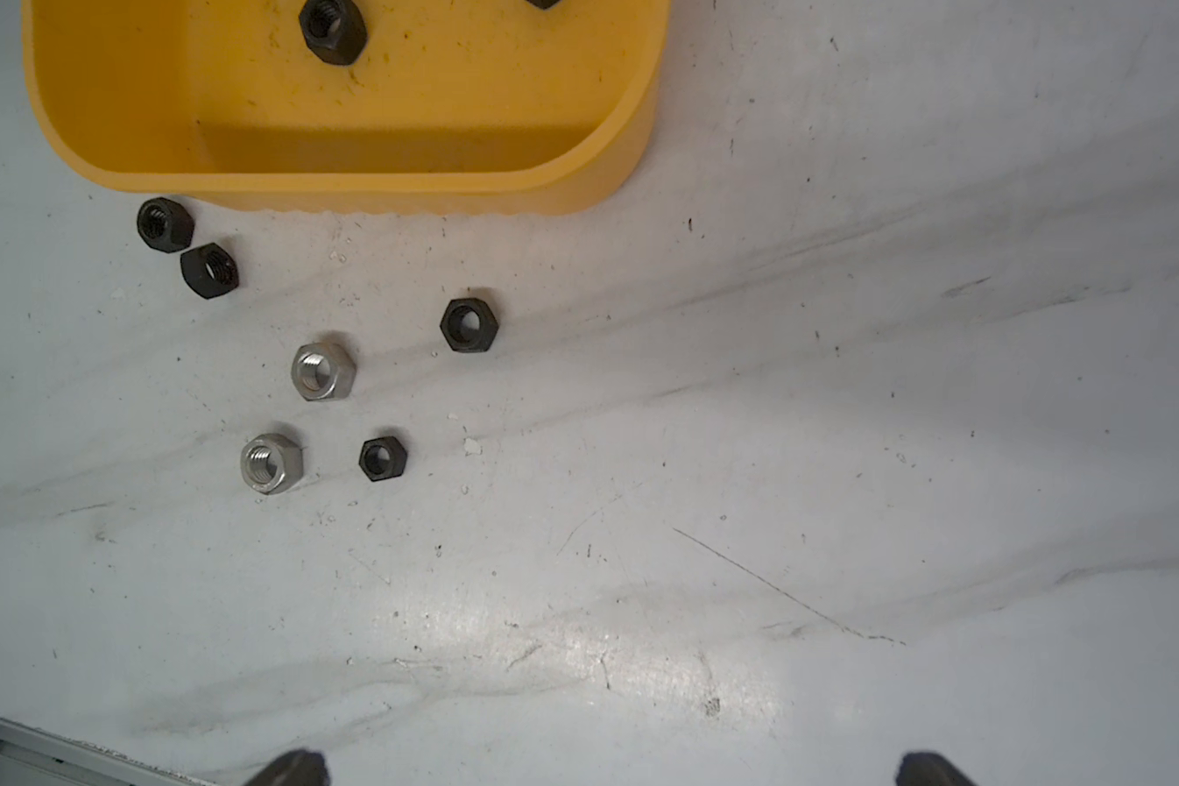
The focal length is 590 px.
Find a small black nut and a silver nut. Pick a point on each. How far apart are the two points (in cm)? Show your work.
Small black nut: pixel (164, 220), depth ≈ 28.3 cm
Silver nut: pixel (321, 370), depth ≈ 27.3 cm
Offset across the image ≈ 10.6 cm
Depth offset = 28.3 − 27.3 = 1.0 cm
Distance = √(offset across the image² + depth offset²) = √(10.6² + 1.0²) = 10.6 cm
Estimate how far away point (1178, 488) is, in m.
0.21
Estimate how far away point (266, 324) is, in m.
0.28
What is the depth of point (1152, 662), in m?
0.21
